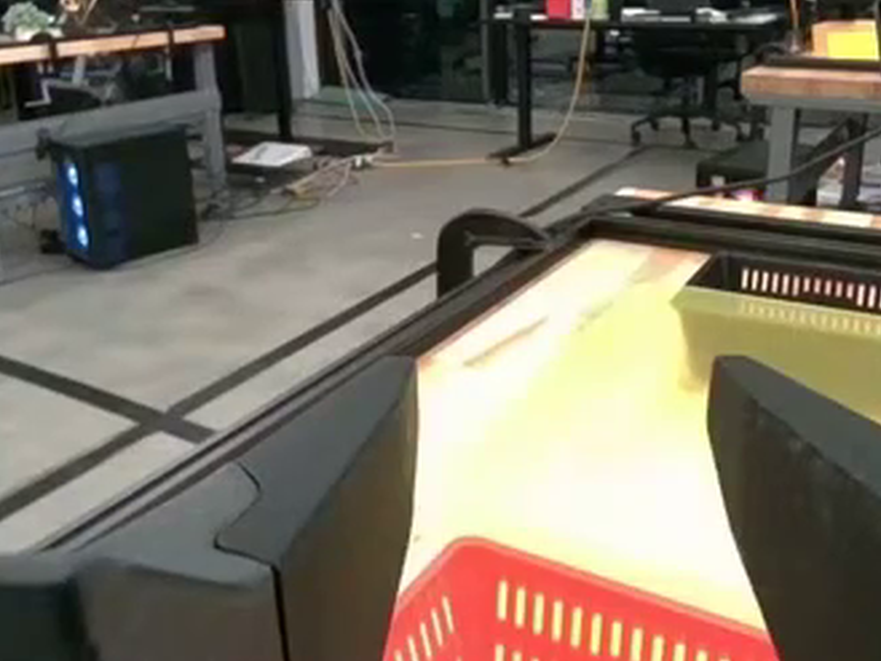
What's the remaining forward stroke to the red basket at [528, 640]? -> 0.129m
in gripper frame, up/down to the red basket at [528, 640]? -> Down: 0.166m
